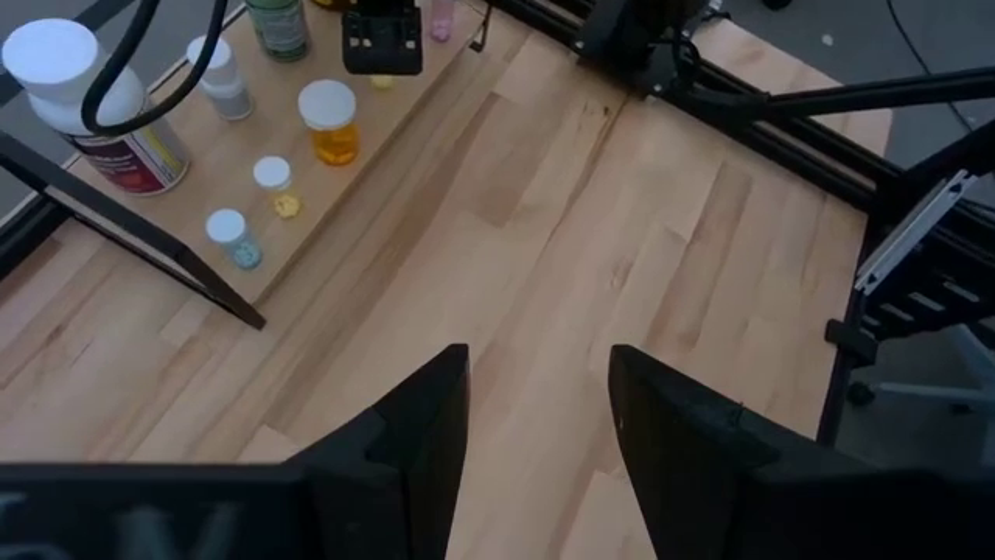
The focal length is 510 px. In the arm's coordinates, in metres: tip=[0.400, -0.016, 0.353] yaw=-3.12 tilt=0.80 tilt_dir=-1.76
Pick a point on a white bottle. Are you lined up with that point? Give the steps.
White bottle: at (53, 53)
Where the gripper would land if lowered straight down: (426, 479)
Error right in the picture: about -0.257 m
Error up in the picture: about 0.233 m
Picture right, in the arm's axes = (cos(yaw), sin(yaw)) = (cos(-3.12), sin(-3.12)) = (-1.000, -0.022)
Picture up, in the arm's axes = (-sin(yaw), cos(yaw)) = (0.022, -1.000)
Move = error right * picture right + error up * picture up = -0.257 * (-1.000, -0.022) + 0.233 * (0.022, -1.000) = (0.262, -0.227) m
Goal = tip + move = (0.400, -0.016) + (0.262, -0.227) = (0.662, -0.243) m
Distance to move = sqrt(0.262^2 + (-0.227)^2) = 0.347 m
Lined up (within 0.02 m)? 0.347 >= 0.02, so no
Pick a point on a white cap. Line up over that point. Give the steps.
White cap: at (327, 100)
Where the gripper would land if lowered straight down: (426, 479)
Error right in the picture: about -0.105 m
Error up in the picture: about 0.279 m
Picture right, in the arm's axes = (cos(yaw), sin(yaw)) = (cos(-3.12), sin(-3.12)) = (-1.000, -0.022)
Picture up, in the arm's axes = (-sin(yaw), cos(yaw)) = (0.022, -1.000)
Move = error right * picture right + error up * picture up = -0.105 * (-1.000, -0.022) + 0.279 * (0.022, -1.000) = (0.111, -0.277) m
Goal = tip + move = (0.400, -0.016) + (0.111, -0.277) = (0.511, -0.293) m
Distance to move = sqrt(0.111^2 + (-0.277)^2) = 0.298 m
Already lined up (within 0.02 m)? 0.298 >= 0.02, so no
